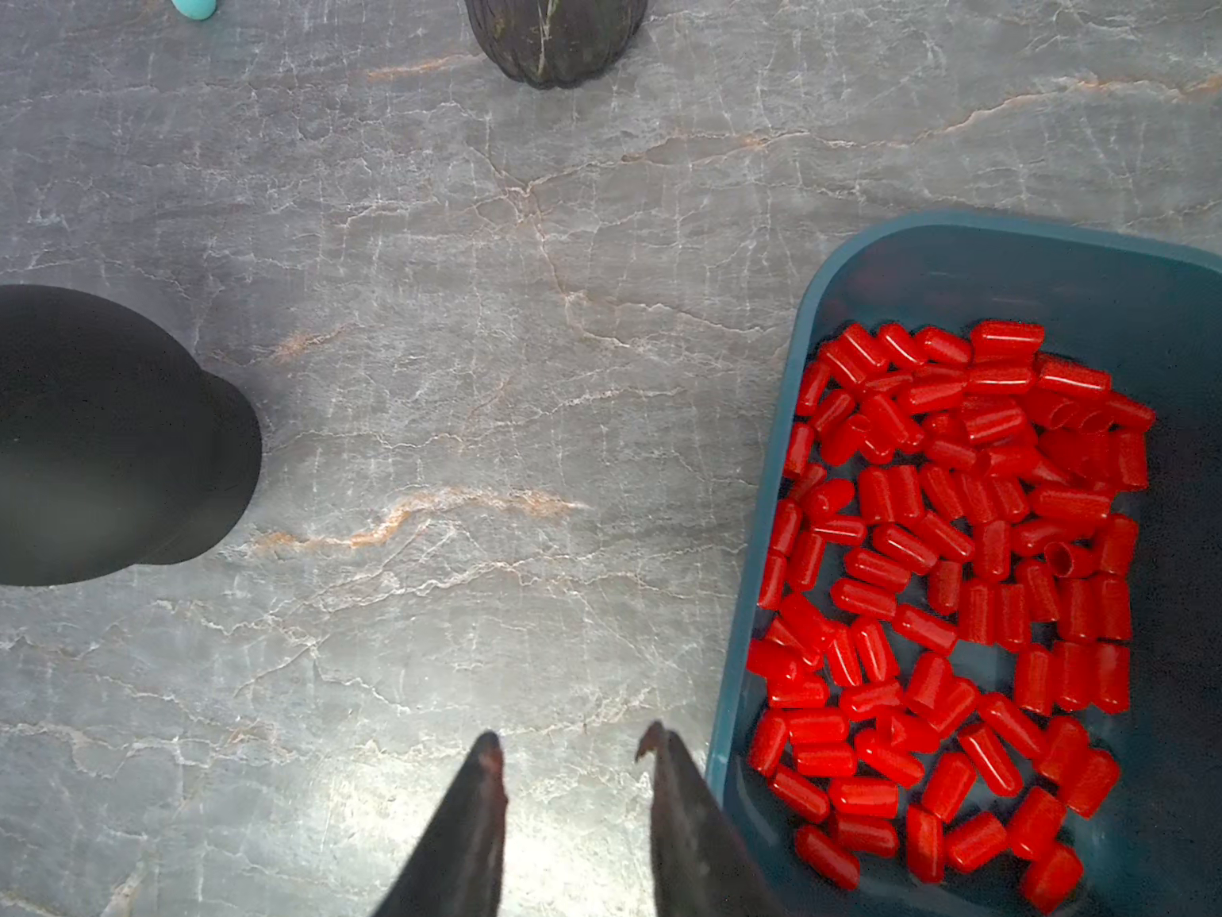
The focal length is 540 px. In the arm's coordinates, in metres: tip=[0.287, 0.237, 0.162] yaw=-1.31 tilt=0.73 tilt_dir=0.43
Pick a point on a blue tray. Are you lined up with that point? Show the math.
Blue tray: pixel (1200, 848)
Going straight down, the gripper lands at: (623, 674)
Offset right in the picture ≈ 0.186 m
Offset up in the picture ≈ -0.042 m
Picture right, in the arm's axes = (cos(yaw), sin(yaw)) = (cos(-1.31), sin(-1.31)) = (0.258, -0.966)
Picture up, in the arm's axes = (-sin(yaw), cos(yaw)) = (0.966, 0.258)
Move = offset right * picture right + offset up * picture up = 0.186 * (0.258, -0.966) + (-0.042) * (0.966, 0.258) = (0.007, -0.191) m
New position = tip + move = (0.287, 0.237) + (0.007, -0.191) = (0.294, 0.046) m
Distance to move = sqrt(0.007^2 + (-0.191)^2) = 0.191 m
Lined up (within 0.02 m)? 0.191 >= 0.02, so no
